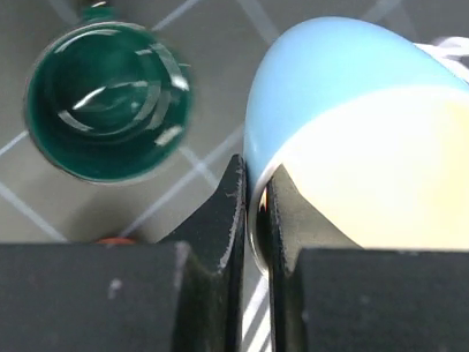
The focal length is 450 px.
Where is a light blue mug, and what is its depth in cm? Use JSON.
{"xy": [350, 103], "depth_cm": 11.1}
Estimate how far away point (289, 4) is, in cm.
35.4
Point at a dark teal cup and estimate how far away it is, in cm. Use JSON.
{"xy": [107, 99], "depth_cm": 30.8}
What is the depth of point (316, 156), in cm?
18.2
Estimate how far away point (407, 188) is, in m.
0.172
